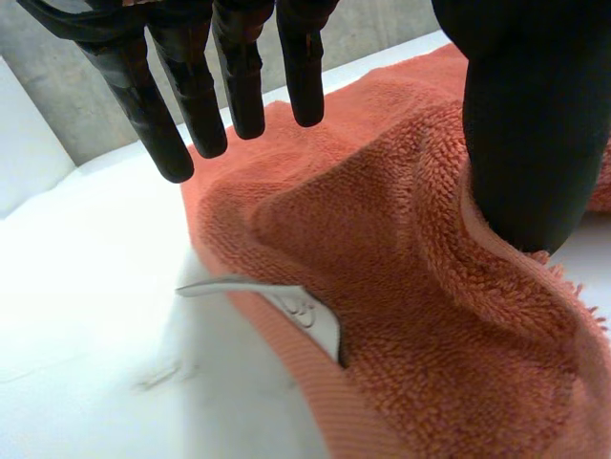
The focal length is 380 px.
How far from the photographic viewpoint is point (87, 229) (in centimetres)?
31.0

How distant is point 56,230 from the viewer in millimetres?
327

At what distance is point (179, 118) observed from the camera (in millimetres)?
632

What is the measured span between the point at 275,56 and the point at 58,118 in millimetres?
368

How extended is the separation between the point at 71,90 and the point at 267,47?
321mm

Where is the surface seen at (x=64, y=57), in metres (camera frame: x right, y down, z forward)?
(-0.370, -0.268, 0.568)

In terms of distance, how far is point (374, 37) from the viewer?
0.628 m

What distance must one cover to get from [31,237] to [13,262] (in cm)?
4.8

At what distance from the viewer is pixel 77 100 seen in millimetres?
599

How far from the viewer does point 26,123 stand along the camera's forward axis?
540 millimetres

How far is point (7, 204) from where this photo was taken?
0.444m

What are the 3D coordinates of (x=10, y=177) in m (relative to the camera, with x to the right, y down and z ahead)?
(-0.372, -0.070, 0.467)

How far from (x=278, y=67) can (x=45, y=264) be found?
1.586 feet

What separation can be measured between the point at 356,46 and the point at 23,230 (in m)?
0.547

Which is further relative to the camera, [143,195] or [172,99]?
[172,99]

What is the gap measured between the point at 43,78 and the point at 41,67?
0.017 m

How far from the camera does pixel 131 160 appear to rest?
503mm

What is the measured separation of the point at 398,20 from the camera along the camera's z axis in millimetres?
621

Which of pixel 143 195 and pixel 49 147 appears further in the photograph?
pixel 49 147

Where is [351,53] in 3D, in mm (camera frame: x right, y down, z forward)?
(77, -304, 632)
